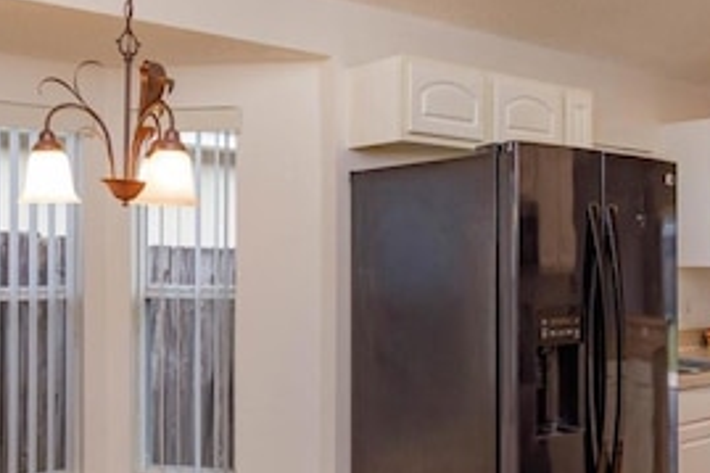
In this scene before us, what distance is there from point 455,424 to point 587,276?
655 millimetres

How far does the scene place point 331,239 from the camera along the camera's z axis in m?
3.09

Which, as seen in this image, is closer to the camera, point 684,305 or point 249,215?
point 249,215

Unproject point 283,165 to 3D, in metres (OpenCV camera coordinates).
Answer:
(-0.30, -0.28, 3.14)

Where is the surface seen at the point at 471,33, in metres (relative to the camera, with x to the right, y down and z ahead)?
(0.51, -0.92, 3.67)

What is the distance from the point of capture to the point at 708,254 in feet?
14.4

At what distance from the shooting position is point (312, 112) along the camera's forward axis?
313 centimetres

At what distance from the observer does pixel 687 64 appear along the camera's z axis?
4550 mm

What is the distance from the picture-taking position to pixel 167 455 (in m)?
3.17

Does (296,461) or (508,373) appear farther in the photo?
(296,461)

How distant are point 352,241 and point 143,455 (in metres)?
1.26

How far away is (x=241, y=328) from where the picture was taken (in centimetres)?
313

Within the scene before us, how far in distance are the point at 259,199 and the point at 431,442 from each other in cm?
117

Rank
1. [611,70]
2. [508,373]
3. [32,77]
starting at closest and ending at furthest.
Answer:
[508,373] < [32,77] < [611,70]

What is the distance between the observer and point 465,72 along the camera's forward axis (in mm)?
3131

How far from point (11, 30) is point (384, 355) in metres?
1.77

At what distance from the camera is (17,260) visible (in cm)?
293

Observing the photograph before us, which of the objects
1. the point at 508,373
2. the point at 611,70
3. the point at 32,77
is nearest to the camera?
the point at 508,373

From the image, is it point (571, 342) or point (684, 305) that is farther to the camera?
point (684, 305)

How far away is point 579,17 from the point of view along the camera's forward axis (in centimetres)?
368

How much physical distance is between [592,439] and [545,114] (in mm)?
1432

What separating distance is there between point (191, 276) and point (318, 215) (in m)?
0.59

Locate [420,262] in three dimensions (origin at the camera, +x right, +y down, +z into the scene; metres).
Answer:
(0.22, 0.10, 2.77)
